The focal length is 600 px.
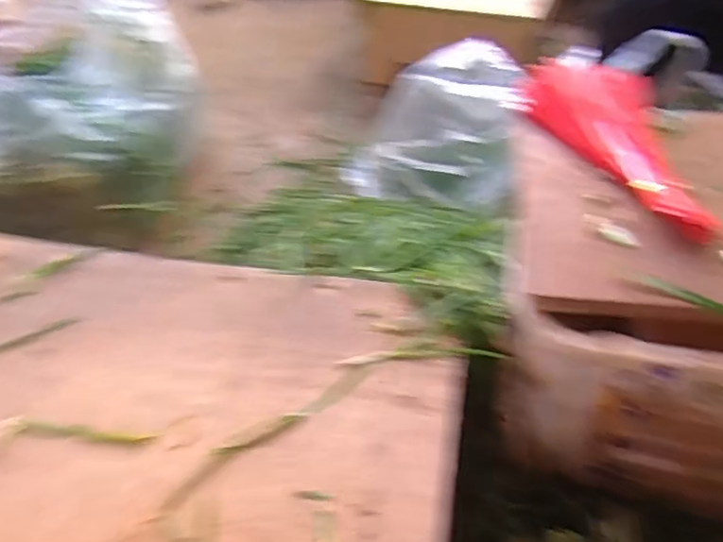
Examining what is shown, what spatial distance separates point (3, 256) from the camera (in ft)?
2.552

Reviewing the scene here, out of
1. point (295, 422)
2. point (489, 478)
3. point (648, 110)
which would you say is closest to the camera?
point (295, 422)

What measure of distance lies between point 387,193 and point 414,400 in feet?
2.190

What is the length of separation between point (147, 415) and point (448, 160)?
73.9cm

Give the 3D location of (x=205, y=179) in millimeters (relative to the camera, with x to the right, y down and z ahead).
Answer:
(-365, -214, 1399)

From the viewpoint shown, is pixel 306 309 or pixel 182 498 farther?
pixel 306 309

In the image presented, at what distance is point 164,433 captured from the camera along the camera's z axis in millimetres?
605

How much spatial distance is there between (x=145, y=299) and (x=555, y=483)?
56.4cm

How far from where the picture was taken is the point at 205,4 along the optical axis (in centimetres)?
211.8

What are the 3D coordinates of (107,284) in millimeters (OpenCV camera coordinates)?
(-321, 17, 755)

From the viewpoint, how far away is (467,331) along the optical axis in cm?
67.5

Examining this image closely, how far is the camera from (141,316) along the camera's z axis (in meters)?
0.720

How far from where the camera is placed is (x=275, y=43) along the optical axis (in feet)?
6.612

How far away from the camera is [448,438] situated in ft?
1.942

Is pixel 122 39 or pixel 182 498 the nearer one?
pixel 182 498

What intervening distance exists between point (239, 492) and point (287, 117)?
1306 millimetres

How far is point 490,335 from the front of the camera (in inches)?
26.04

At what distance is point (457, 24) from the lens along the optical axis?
5.200ft

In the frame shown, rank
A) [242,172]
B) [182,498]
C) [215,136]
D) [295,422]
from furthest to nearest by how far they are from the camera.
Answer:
1. [215,136]
2. [242,172]
3. [295,422]
4. [182,498]

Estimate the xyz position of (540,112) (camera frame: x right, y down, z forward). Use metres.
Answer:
(0.241, -0.214, 0.806)

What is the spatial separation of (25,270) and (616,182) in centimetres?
72.6

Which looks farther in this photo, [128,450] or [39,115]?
[39,115]

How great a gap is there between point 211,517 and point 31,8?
2.000 metres
